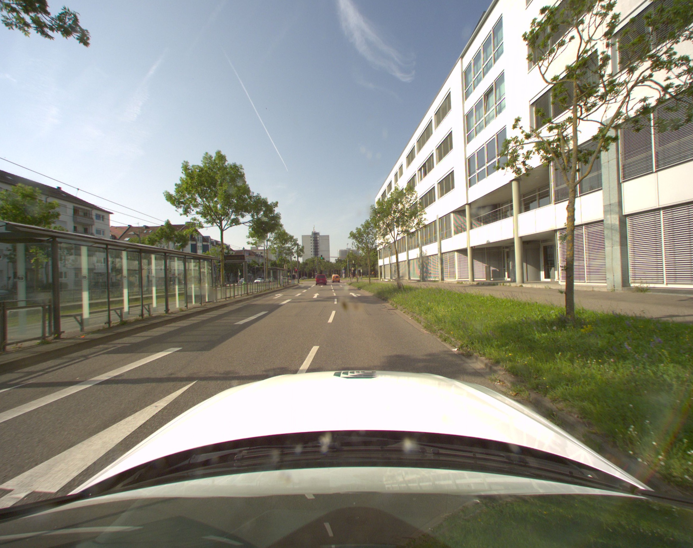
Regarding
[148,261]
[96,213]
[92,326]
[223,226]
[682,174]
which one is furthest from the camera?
[96,213]

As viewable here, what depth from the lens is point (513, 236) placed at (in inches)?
635

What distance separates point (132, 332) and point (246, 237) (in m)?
21.6

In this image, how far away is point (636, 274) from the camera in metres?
9.96

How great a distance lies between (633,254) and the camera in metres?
9.96

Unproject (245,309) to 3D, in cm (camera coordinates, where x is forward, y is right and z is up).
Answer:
(1218, -497, -173)

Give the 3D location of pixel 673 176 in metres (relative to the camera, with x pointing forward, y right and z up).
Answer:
(8.62, 10.73, 3.15)

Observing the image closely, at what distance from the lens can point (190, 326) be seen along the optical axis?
26.9 ft

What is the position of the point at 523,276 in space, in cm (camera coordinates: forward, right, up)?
(1804, 1199, -30)

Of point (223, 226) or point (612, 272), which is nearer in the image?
point (612, 272)

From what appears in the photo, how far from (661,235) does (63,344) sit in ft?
57.8

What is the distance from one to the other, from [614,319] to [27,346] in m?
11.9

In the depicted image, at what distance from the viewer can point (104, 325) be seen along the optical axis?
743 cm

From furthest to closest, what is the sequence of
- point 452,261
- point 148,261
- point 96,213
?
1. point 96,213
2. point 148,261
3. point 452,261

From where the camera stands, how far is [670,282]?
8.94 metres

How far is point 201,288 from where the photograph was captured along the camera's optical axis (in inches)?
553

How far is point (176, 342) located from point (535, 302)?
9.66 meters

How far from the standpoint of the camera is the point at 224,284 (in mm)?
17103

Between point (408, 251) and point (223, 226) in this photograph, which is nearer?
point (223, 226)

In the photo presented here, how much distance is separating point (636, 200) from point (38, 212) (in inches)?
1224

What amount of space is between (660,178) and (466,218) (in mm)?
12275

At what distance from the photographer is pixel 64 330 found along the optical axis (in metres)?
6.12

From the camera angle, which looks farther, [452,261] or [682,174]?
[452,261]
